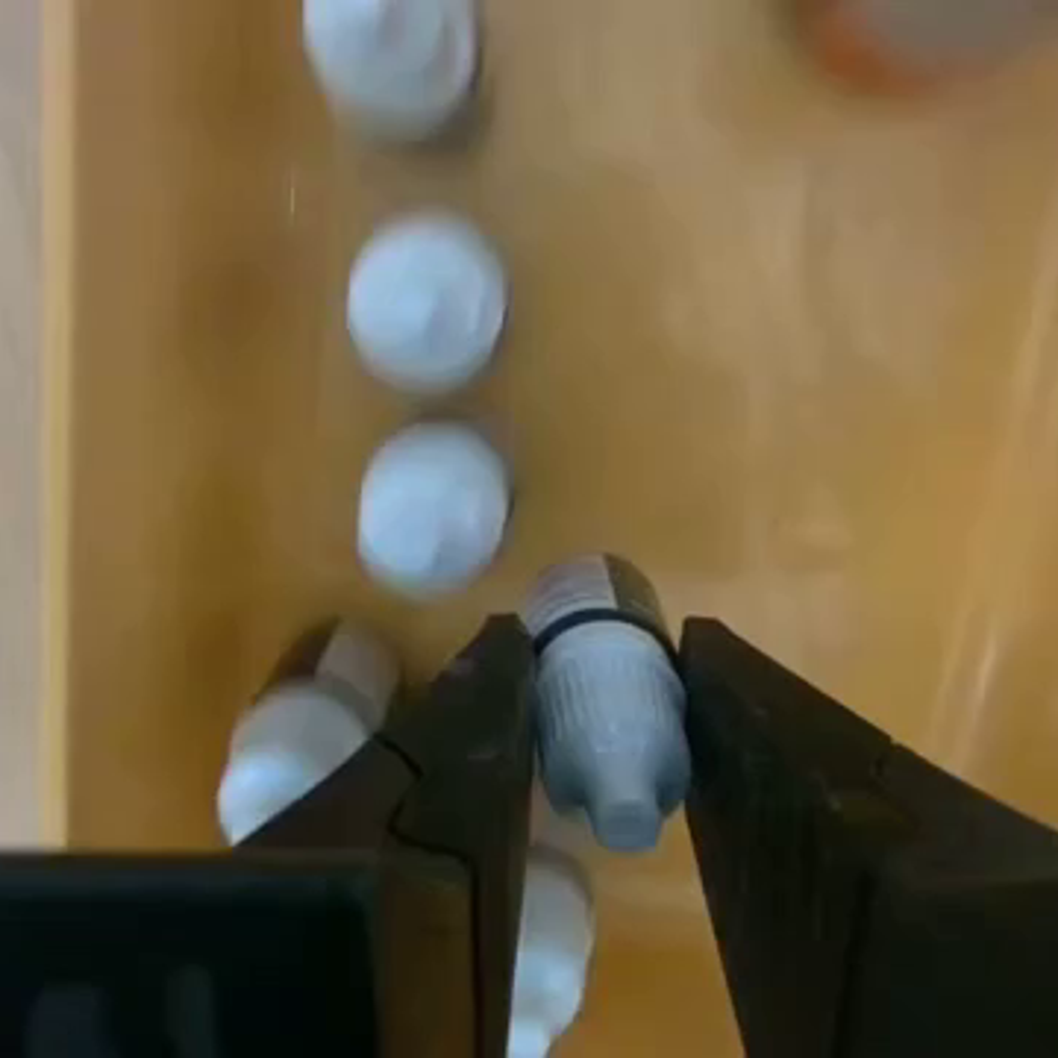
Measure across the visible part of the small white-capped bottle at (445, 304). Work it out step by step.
Real size ≈ 1.7 cm
Edge pixels: (348, 304), (506, 304)
Apparent size = 506 - 348 = 158 px
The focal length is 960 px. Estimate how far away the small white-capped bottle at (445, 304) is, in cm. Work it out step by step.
Distance from the camera = focal length · real size / apparent size = 960 · 1.7 / 158 = 10.3 cm
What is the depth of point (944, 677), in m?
0.150
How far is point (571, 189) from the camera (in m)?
0.134
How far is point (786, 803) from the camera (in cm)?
7.6
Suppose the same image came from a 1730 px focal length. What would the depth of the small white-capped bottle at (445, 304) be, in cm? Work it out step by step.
Distance from the camera = focal length · real size / apparent size = 1730 · 1.7 / 158 = 18.6 cm
